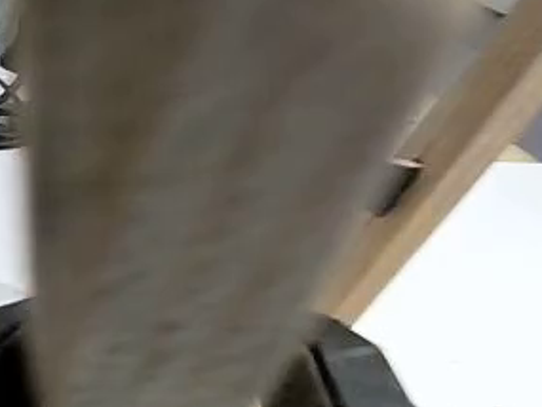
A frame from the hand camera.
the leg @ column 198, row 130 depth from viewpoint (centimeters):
4.6
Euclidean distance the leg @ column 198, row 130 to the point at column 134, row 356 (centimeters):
2.5
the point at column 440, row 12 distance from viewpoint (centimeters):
4.3
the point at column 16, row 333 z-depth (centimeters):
6.7
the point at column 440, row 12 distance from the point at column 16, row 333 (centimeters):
5.6
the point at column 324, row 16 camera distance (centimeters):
4.2
